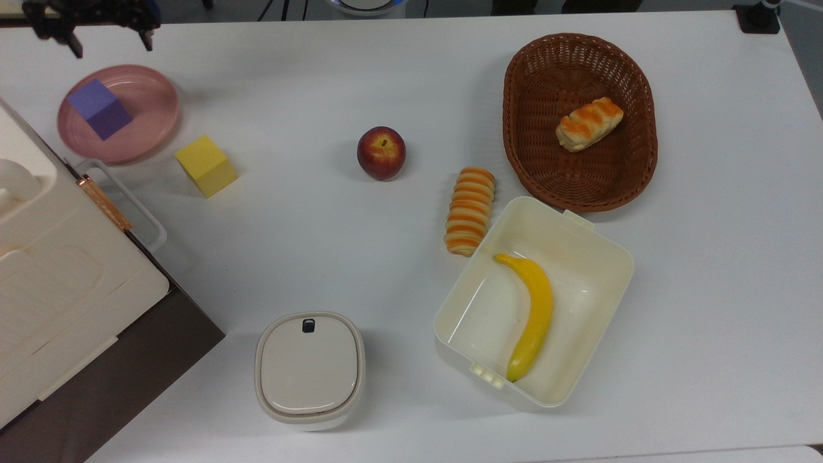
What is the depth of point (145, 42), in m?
0.767
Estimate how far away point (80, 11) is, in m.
0.697
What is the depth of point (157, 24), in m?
0.741
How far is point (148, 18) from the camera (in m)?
0.729
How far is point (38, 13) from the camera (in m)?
0.690
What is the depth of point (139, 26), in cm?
73.9
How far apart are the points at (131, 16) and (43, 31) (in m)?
0.107
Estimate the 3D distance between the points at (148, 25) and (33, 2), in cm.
12.5
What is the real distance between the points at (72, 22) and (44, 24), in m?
0.050
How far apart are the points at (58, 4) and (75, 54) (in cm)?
12.0
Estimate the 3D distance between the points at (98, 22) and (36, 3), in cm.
6.6
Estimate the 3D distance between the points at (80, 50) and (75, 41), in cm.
1.5
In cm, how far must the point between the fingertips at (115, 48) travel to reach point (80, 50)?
4.3
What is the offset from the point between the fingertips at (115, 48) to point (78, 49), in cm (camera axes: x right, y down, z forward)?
-4.0, 0.7, -1.9
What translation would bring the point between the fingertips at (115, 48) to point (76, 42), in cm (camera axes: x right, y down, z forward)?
-4.1, -0.2, -2.2
